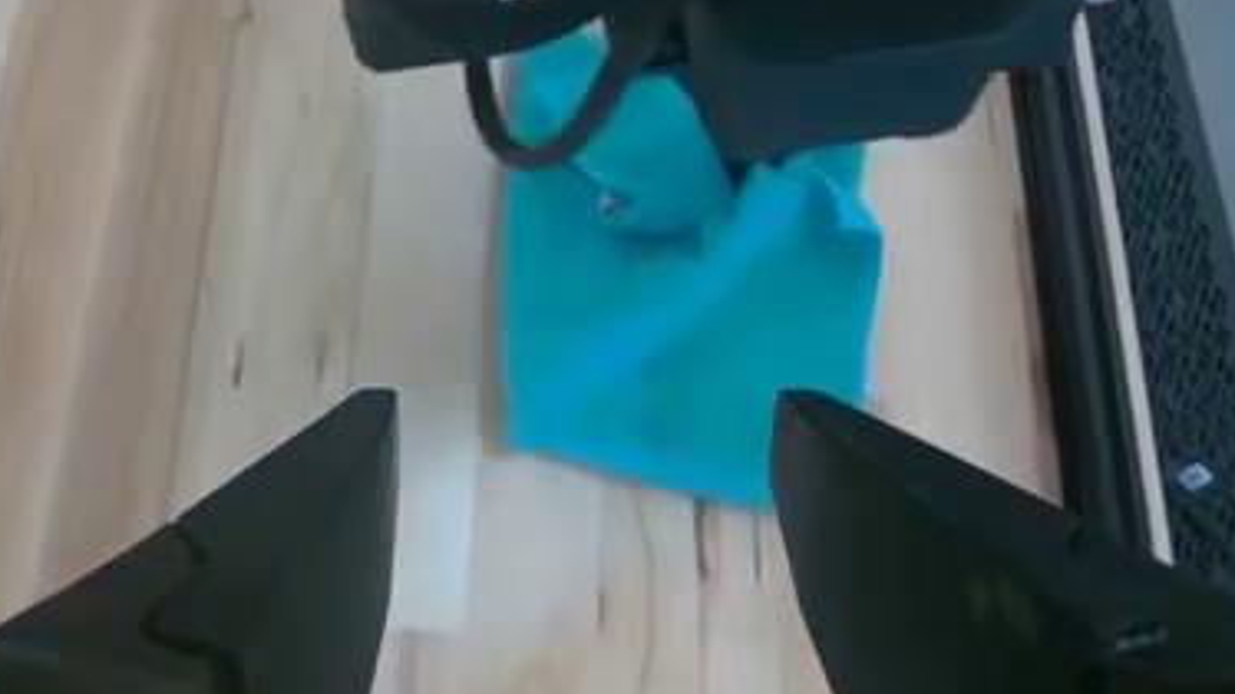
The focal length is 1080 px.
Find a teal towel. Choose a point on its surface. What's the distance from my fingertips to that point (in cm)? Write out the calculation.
Where the fingertips would meet: pixel (590, 428), depth ≈ 10.9 cm
Teal towel: pixel (698, 318), depth ≈ 38.8 cm
Forward = object depth - fingertip depth = 38.8 - 10.9 = 27.9 cm
Right of the fingertips ≈ 6.6 cm
Down from the fingertips ≈ 0.8 cm
Total distance = √(forward² + right² + down²) = √(27.9² + 6.6² + 0.8²) = 28.7 cm
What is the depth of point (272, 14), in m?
0.397
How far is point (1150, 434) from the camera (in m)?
0.409
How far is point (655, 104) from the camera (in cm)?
36.3
